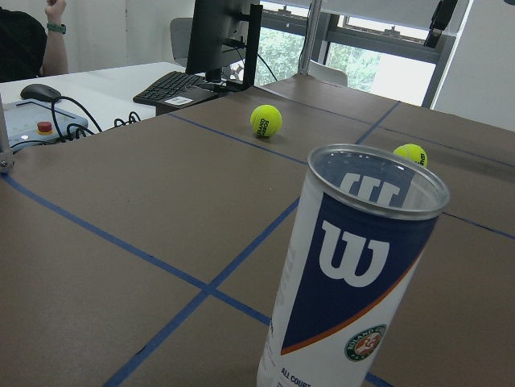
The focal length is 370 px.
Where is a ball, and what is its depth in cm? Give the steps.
Location: (265, 117)
Endpoints: (250, 120), (282, 120)
Size in the image = 282 − 250 = 32 px
True size ≈ 6.8 cm
Distance = focal length × true size / size in the image = 370 × 6.8 / 32 = 78.6 cm
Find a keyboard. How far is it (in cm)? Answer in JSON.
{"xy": [175, 82], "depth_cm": 140.4}
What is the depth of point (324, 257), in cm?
19.8
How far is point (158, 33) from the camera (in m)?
2.45
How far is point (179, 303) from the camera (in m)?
0.38
